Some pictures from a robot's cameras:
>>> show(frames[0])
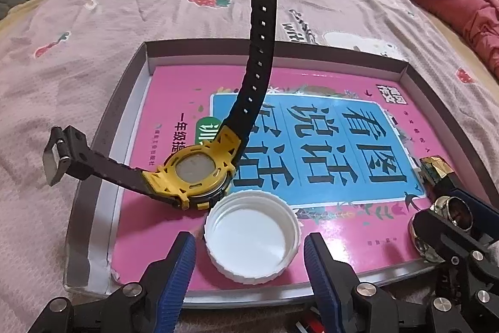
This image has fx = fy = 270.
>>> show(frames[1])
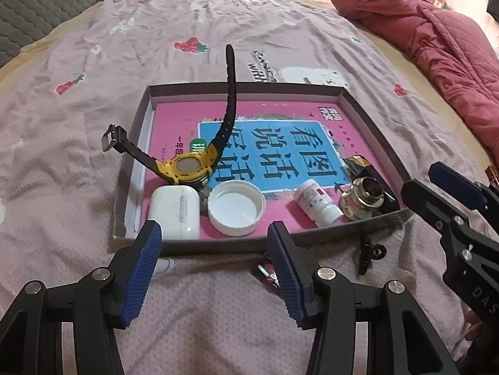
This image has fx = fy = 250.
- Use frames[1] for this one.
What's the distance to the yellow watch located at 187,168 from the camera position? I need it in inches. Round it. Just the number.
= 9
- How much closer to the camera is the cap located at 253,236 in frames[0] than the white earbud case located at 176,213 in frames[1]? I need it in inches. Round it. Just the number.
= 2
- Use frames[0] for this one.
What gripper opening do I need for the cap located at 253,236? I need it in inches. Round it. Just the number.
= 2
